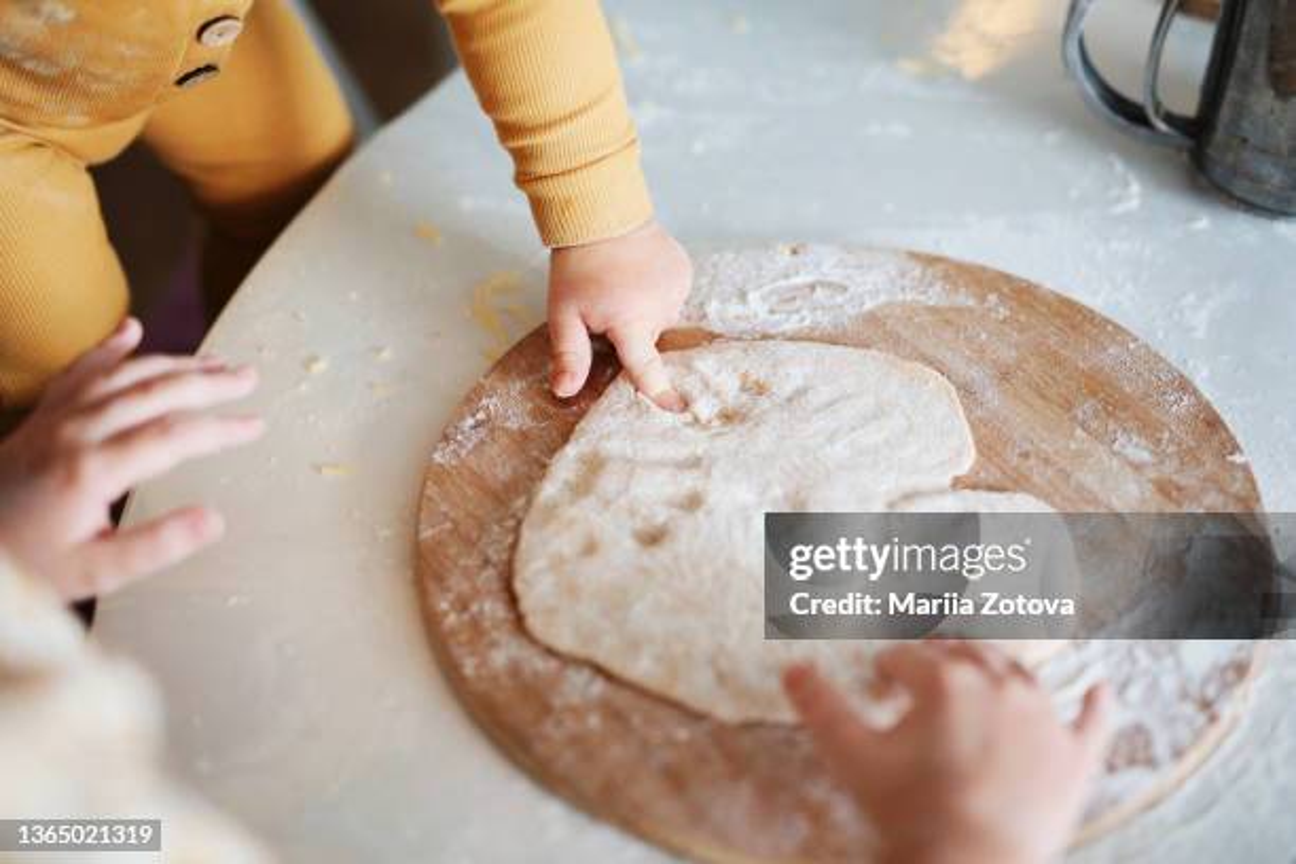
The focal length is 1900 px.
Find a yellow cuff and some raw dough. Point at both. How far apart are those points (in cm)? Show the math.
Yellow cuff: pixel (591, 200), depth ≈ 76.7 cm
Raw dough: pixel (706, 502), depth ≈ 68.6 cm
Gap across the image ≈ 12.7 cm
Depth gap = 76.7 - 68.6 = 8.1 cm
Straight-line distance = sqrt(gap across the image^2 + depth gap^2) = sqrt(12.7^2 + 8.1^2) = 15.1 cm
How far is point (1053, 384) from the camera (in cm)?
73.4
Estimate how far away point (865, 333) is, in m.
0.756
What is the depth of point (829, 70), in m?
0.921
